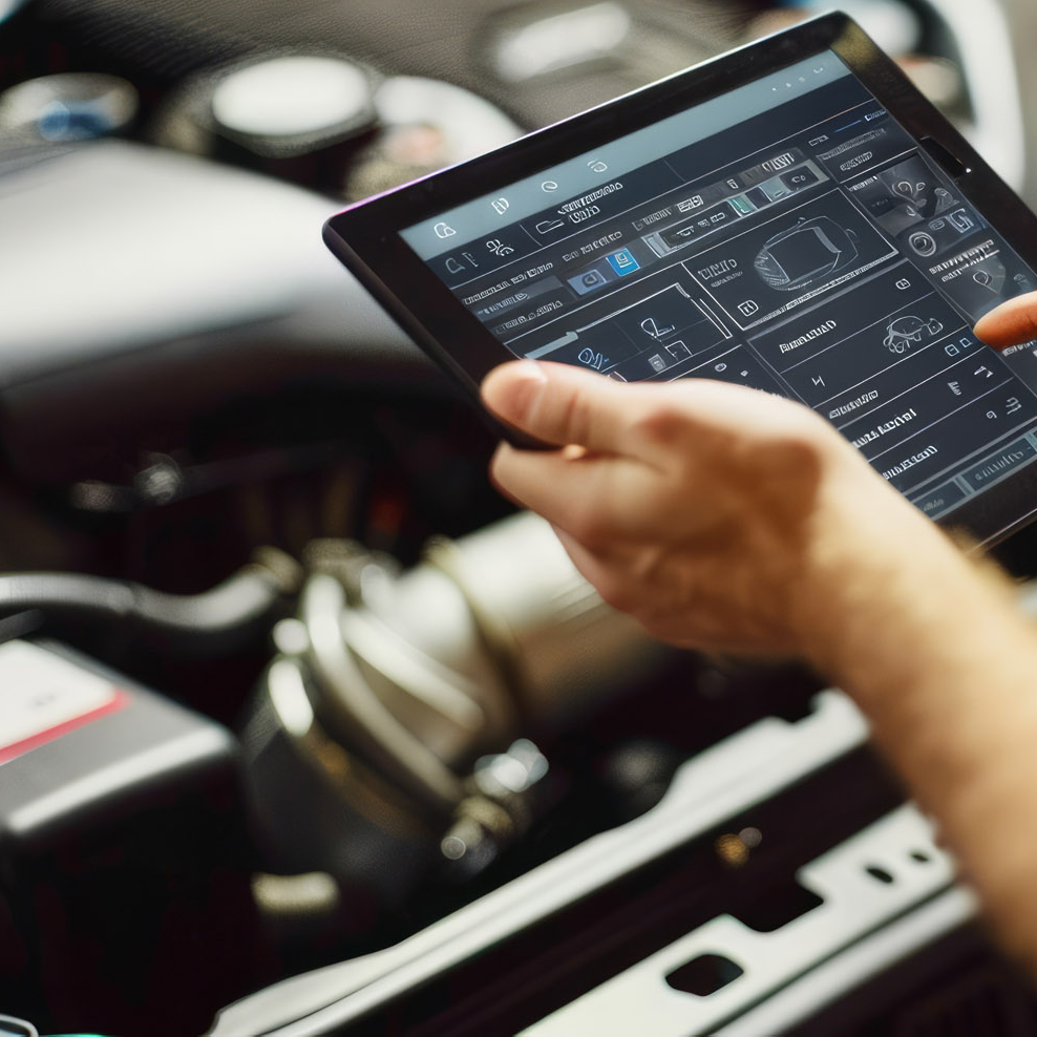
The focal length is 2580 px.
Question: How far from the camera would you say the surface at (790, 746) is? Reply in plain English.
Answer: That's 97.7 centimetres.

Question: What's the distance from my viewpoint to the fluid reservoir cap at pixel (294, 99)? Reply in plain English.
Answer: 107.7 centimetres.

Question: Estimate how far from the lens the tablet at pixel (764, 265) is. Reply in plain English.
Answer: Estimated at 87.3 centimetres.

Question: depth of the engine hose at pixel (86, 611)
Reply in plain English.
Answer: Roughly 92.1 centimetres.

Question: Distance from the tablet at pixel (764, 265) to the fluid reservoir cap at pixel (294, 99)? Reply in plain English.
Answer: I'd say 29.8 centimetres.

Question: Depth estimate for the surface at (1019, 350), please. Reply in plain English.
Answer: It's roughly 89.3 centimetres from the lens.

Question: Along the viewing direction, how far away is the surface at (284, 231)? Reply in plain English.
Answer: The camera is 101.2 centimetres from the surface at (284, 231).

